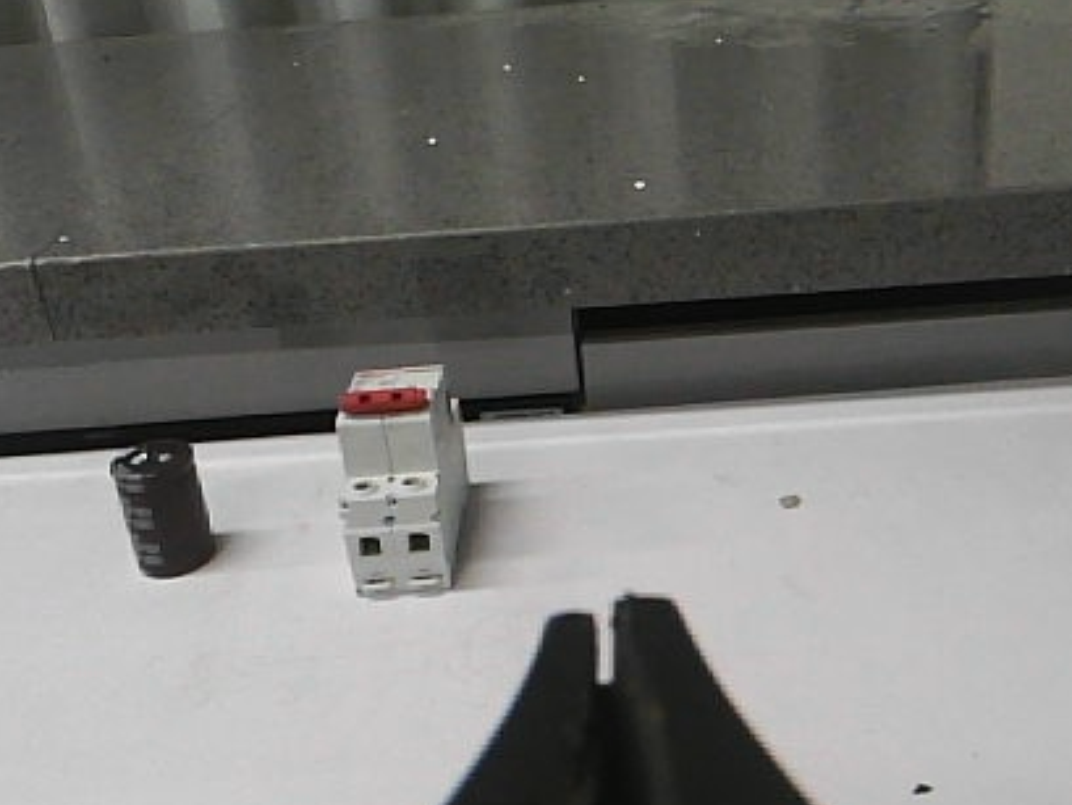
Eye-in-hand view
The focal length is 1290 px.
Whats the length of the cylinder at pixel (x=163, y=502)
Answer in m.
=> 0.052 m
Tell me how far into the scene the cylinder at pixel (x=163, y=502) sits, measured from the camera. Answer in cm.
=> 48.6 cm
